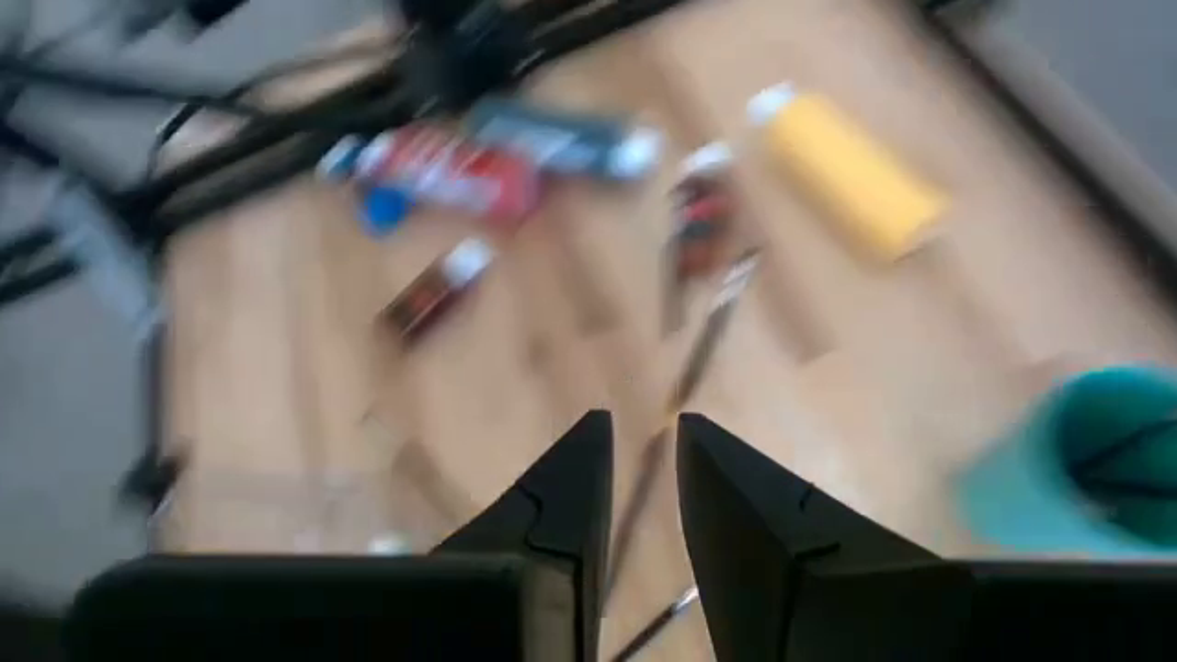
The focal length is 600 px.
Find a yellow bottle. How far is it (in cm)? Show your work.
Position in the image: (846, 170)
Edges: (752, 98), (926, 240)
Size in pixels = sqrt((926 - 752)**2 + (240 - 98)**2) = 225 px
Physical size ~ 16.8 cm
Depth = focal length * physical size / size in pixels = 600 * 16.8 / 225 = 44.8 cm
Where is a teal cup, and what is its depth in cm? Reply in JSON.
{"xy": [1085, 462], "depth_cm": 28.8}
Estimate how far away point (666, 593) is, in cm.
37.4
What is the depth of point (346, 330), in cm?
50.8
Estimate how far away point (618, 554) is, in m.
0.389
